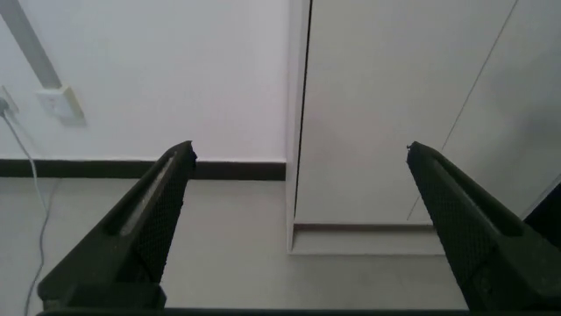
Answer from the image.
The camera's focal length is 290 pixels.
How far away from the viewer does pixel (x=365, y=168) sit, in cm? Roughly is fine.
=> Close to 43 cm.
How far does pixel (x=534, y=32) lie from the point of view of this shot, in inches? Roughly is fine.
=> It's 12 in away.
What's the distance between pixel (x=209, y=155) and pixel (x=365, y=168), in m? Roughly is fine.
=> About 0.41 m apart.
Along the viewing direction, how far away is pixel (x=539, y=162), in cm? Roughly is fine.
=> Maybe 43 cm.
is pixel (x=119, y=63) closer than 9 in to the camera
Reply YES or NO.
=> NO
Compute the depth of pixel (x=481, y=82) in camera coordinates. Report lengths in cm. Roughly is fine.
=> The depth is 34 cm.
